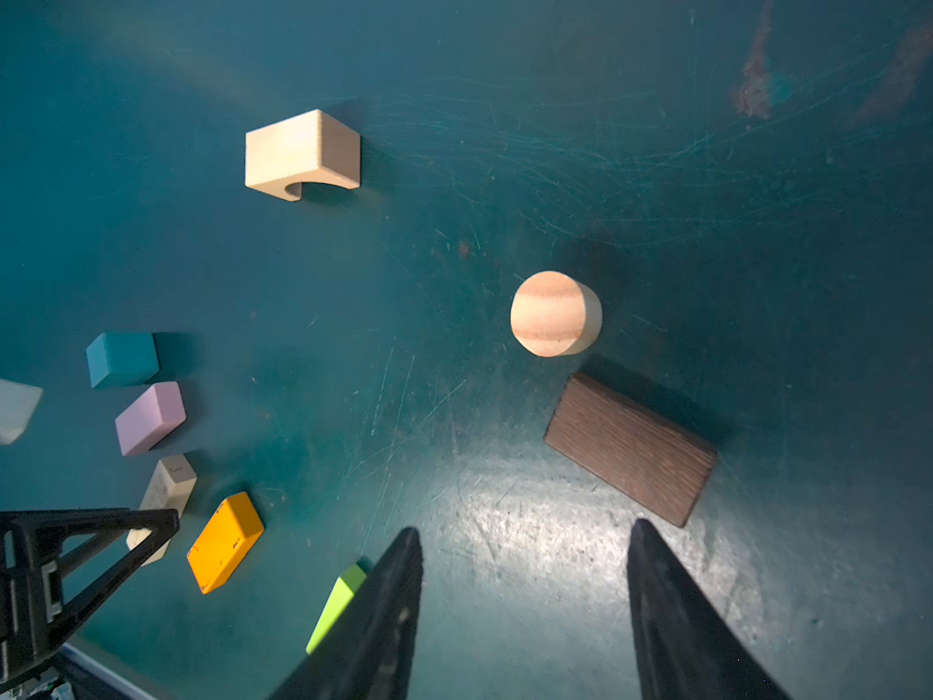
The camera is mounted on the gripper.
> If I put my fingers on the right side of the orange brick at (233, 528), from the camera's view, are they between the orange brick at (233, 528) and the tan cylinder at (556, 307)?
Yes
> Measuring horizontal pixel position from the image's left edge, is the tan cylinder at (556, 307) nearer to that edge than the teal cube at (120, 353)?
No
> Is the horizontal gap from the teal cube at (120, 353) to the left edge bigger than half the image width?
No
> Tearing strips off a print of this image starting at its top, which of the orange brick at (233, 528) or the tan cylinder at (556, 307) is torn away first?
The tan cylinder
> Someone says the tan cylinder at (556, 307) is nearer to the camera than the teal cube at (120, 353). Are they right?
Yes
